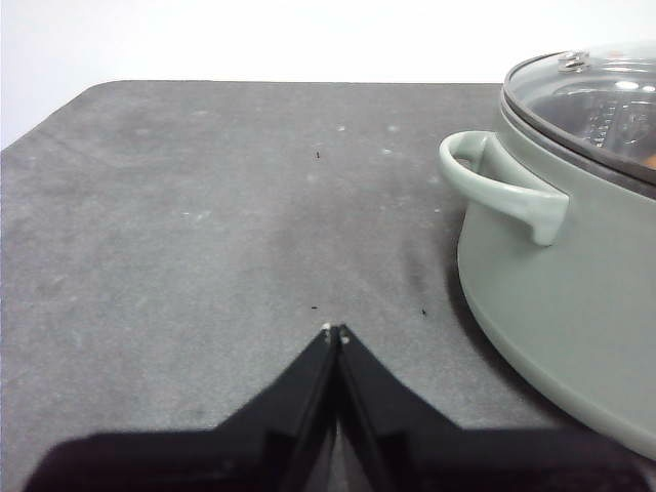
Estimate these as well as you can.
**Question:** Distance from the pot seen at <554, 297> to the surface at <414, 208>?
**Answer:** The surface at <414, 208> and the pot seen at <554, 297> sit about 21.5 centimeters from each other.

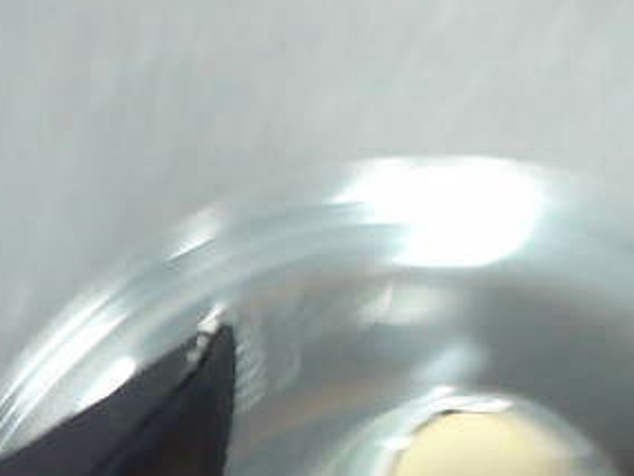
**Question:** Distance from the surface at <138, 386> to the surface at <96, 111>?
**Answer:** The surface at <96, 111> and the surface at <138, 386> sit about 38.7 centimeters from each other.

